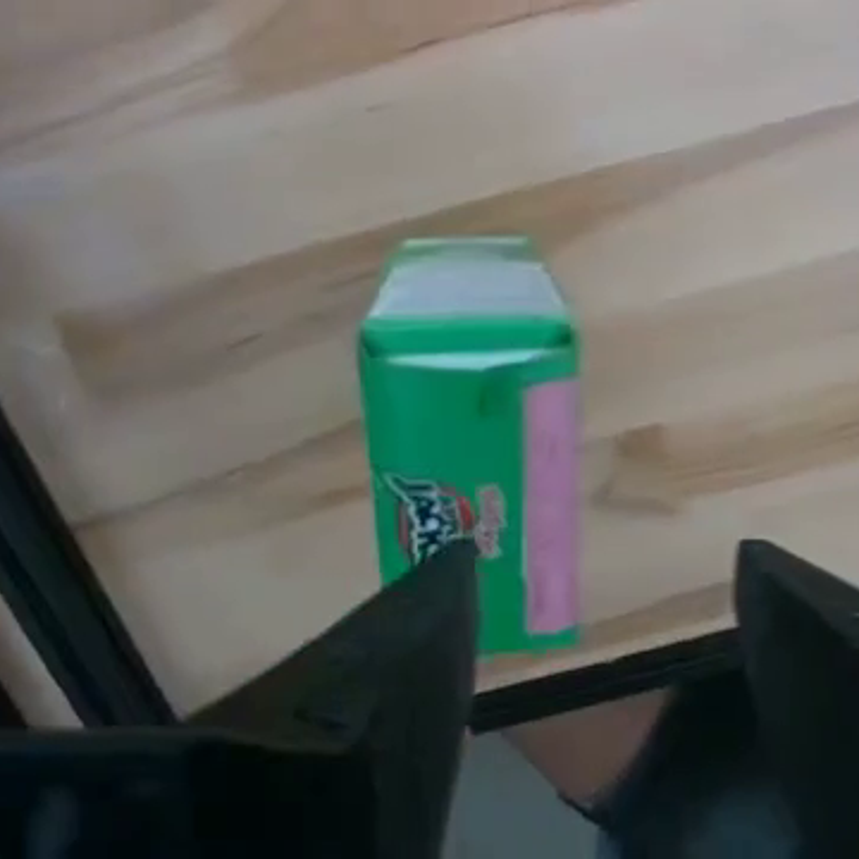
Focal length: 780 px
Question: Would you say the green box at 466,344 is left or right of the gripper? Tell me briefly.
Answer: Looks like left.

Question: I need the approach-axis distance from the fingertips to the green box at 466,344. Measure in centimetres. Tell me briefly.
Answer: 3.6cm from the fingertips.

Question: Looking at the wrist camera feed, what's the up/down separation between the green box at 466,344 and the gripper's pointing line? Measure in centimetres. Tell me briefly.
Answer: Looks like 2.4cm up.

